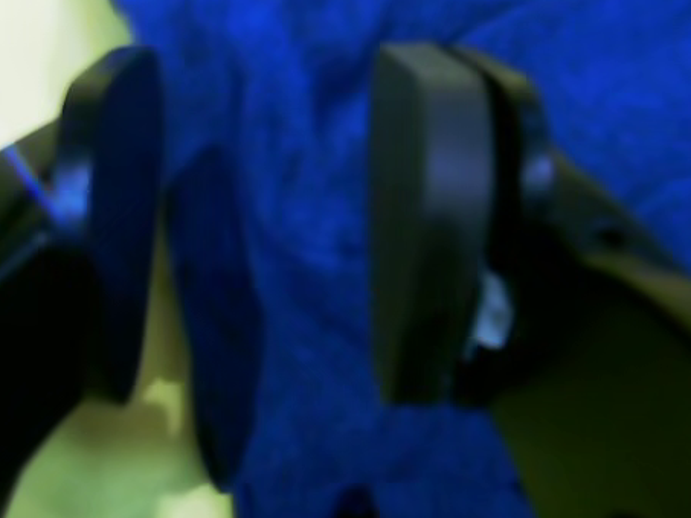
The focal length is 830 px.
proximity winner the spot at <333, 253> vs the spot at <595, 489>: spot at <595, 489>
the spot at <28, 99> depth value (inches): 6
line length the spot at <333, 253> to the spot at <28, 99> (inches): 3
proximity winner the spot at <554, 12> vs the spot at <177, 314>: spot at <177, 314>
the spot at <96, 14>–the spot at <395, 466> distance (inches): 5
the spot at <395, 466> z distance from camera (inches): 7
